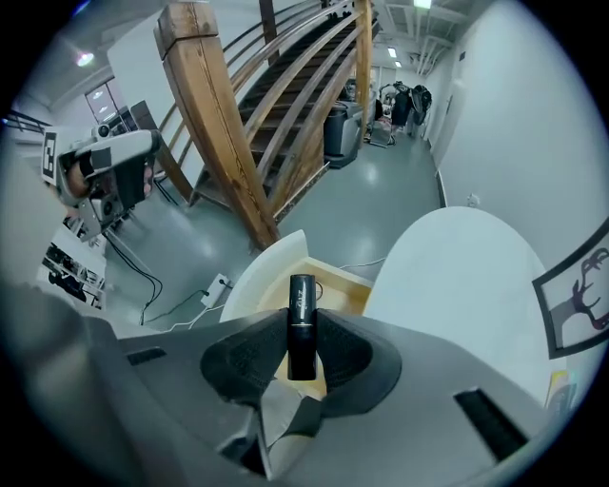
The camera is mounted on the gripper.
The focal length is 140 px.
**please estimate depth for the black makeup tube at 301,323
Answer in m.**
Looks like 0.101 m.

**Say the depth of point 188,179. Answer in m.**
Maybe 1.375 m.

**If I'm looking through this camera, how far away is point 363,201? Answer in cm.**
That's 126.9 cm.

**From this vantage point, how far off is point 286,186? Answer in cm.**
Approximately 110.4 cm.

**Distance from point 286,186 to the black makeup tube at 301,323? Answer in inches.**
I'd say 44.3 in.

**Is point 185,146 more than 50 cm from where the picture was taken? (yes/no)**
yes

